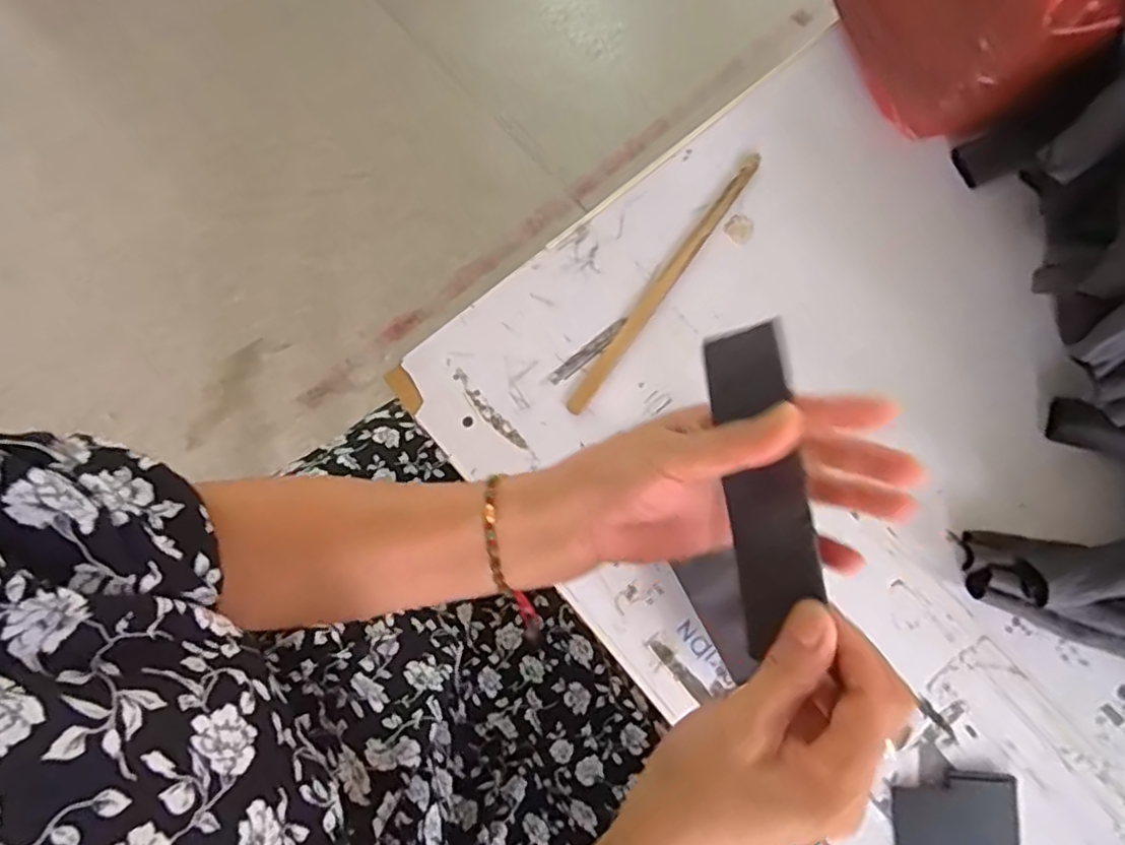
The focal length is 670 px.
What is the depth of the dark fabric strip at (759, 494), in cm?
29.4
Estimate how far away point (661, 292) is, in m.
0.527
